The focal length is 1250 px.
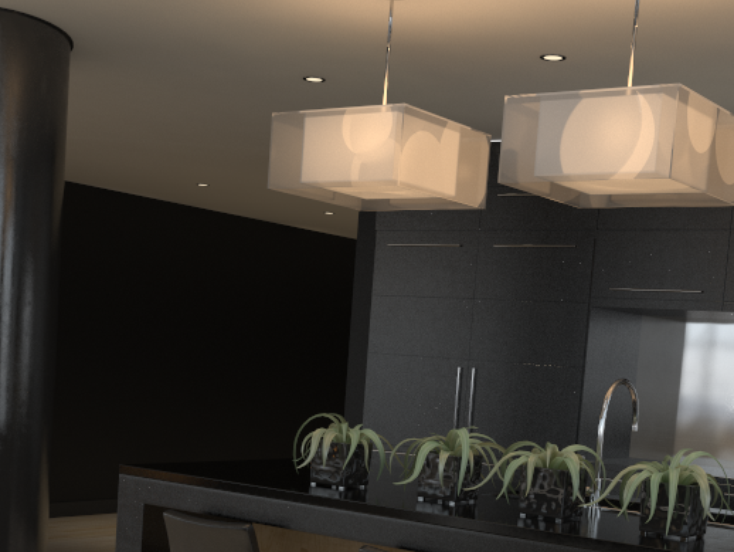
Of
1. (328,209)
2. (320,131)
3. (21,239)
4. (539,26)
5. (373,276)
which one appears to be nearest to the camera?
(320,131)

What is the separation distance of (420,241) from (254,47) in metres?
2.23

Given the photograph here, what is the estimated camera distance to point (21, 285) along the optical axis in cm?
510

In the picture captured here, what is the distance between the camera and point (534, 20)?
4.71 meters

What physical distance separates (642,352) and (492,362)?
0.91 meters

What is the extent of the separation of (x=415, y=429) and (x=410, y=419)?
7 centimetres

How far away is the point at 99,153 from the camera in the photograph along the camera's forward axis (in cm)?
872

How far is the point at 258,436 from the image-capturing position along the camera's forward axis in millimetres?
12237

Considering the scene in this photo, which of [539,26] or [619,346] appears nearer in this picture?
[539,26]

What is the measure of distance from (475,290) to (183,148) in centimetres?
227

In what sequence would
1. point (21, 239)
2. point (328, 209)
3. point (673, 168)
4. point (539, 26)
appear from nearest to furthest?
point (673, 168), point (539, 26), point (21, 239), point (328, 209)

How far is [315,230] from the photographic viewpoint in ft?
42.4

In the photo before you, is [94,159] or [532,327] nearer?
[532,327]

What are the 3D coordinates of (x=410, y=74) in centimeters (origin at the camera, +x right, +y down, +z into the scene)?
(19, -86, 570)

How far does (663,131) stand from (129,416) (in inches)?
314

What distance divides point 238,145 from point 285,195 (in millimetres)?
2298

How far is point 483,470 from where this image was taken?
6972mm

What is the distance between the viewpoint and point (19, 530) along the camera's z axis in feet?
16.7

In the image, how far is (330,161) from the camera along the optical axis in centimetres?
423

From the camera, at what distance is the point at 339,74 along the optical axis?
5795 millimetres

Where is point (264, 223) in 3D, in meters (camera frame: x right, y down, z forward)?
(-0.99, -0.49, 12.27)

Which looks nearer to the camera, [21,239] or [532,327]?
[21,239]

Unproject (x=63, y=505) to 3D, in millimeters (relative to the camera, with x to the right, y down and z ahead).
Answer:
(-2524, 1884, 10188)
